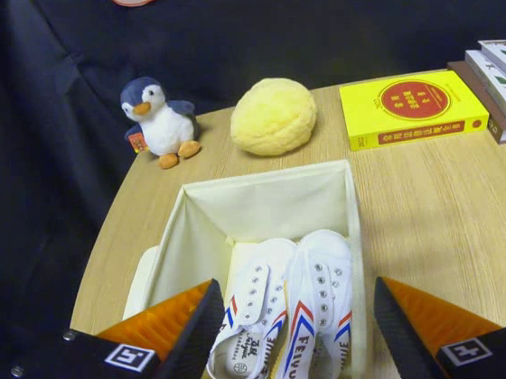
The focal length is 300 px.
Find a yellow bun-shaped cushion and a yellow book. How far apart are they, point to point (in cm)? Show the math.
Yellow bun-shaped cushion: pixel (274, 115), depth: about 50.5 cm
Yellow book: pixel (412, 109), depth: about 51.3 cm
Difference across the image: about 25.5 cm
Depth difference = 51.3 - 50.5 = 0.8 cm
Total distance = sqrt(difference across the image^2 + depth difference^2) = sqrt(25.5^2 + 0.8^2) = 25.5 cm
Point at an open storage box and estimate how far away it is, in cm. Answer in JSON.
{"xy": [249, 199], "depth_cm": 34.1}
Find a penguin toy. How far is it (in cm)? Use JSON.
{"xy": [159, 122], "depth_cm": 60.2}
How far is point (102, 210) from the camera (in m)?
0.952
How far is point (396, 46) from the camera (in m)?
0.685
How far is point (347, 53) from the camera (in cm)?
72.2
